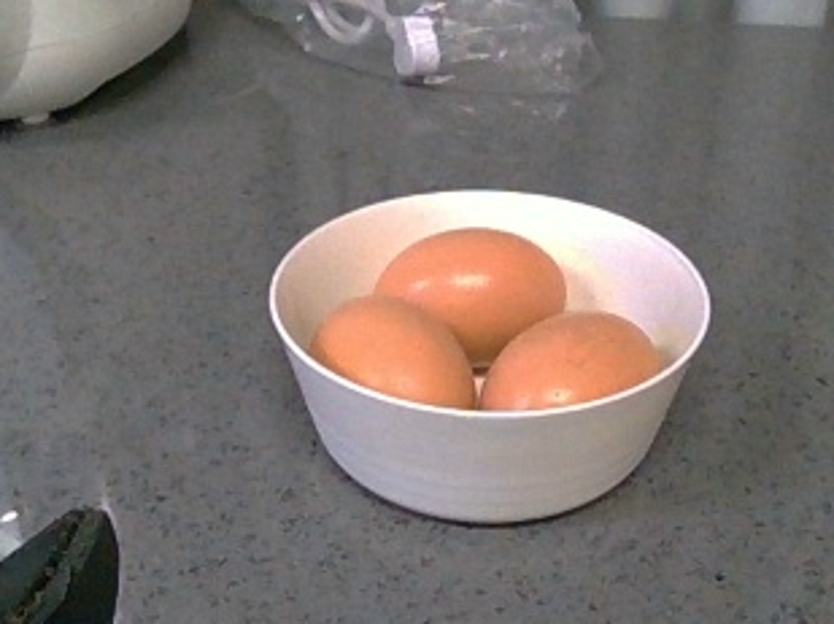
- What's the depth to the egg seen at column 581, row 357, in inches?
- 10.4 in.
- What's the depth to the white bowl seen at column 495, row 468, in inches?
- 10.0 in.
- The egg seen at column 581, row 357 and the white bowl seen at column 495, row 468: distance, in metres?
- 0.035 m.
